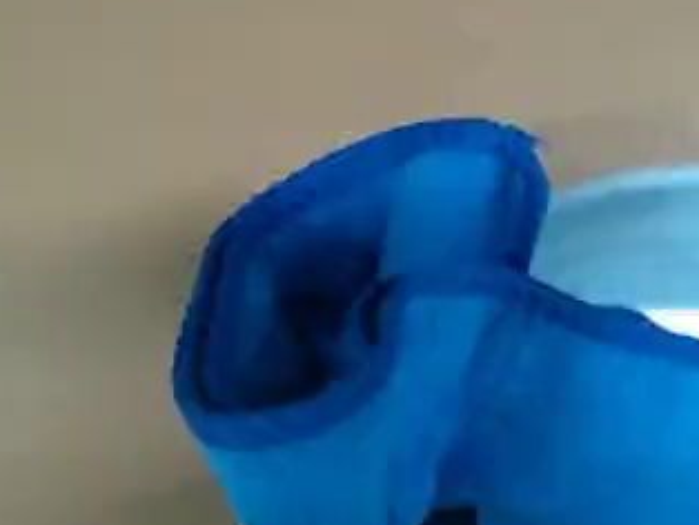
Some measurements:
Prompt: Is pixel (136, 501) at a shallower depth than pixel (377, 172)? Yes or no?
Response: no

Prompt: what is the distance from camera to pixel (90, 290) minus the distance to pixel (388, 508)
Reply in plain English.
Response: Pixel (90, 290) is farther from the camera than pixel (388, 508) by 9.4 centimetres.

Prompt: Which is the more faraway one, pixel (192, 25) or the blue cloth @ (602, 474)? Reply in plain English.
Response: Measured from the camera, the farther of pixel (192, 25) and the blue cloth @ (602, 474) is pixel (192, 25).

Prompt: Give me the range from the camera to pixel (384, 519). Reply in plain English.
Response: Pixel (384, 519) has a depth from the camera of 11.5 centimetres.

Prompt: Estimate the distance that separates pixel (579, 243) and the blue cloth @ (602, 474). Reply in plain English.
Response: Straight-line distance, pixel (579, 243) to the blue cloth @ (602, 474): 6.2 centimetres.

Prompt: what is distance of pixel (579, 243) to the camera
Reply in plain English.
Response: The camera is separated from pixel (579, 243) by 17.5 centimetres.

